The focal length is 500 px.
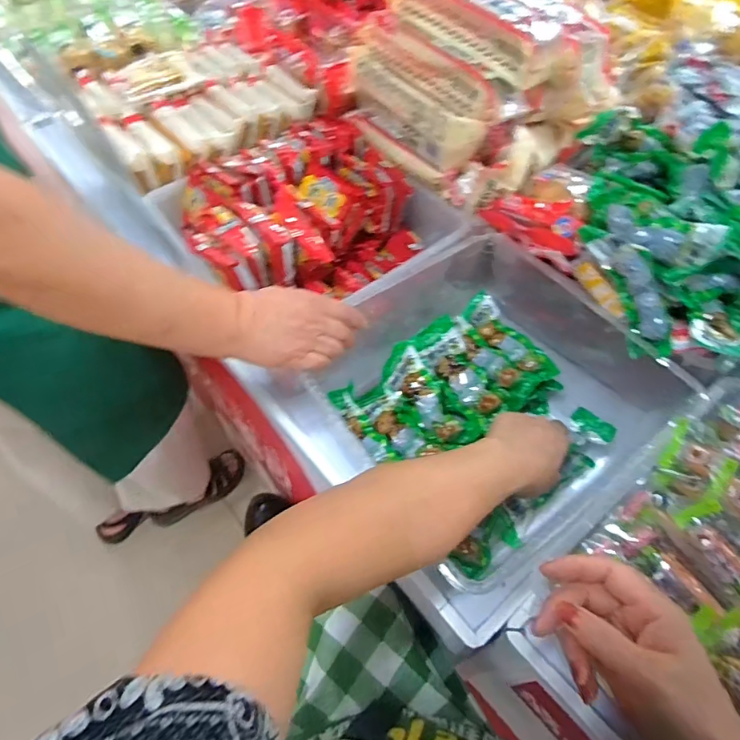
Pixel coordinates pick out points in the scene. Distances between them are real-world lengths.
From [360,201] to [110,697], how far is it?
21.52 inches

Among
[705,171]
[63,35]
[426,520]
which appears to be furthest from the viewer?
[63,35]

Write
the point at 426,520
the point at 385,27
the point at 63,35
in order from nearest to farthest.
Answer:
the point at 426,520
the point at 385,27
the point at 63,35

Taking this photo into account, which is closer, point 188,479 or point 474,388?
point 474,388

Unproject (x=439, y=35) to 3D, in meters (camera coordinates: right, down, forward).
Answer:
(0.080, -0.385, 0.573)

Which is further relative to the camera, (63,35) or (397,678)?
(63,35)

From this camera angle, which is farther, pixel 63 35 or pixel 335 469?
pixel 63 35

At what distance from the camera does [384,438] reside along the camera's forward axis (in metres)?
0.56

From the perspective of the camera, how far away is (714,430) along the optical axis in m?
0.45

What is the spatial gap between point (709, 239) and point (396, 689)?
0.52 m

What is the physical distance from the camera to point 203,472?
1159 millimetres

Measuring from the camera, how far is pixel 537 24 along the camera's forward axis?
532 millimetres

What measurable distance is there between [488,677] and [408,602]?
270mm

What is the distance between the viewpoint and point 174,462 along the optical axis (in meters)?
1.08

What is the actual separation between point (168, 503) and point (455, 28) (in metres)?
1.02

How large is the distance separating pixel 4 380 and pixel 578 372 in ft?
2.33

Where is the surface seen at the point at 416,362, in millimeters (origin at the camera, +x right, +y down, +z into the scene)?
(55, -9, 580)

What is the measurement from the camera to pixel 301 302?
1.520ft

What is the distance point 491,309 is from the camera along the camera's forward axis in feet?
2.04

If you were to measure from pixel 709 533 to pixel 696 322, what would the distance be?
186 millimetres

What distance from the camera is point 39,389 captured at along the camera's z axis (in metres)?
0.65

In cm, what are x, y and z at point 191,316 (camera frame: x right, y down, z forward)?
(-15.7, -4.7, 43.9)

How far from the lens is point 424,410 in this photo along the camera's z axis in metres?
0.55
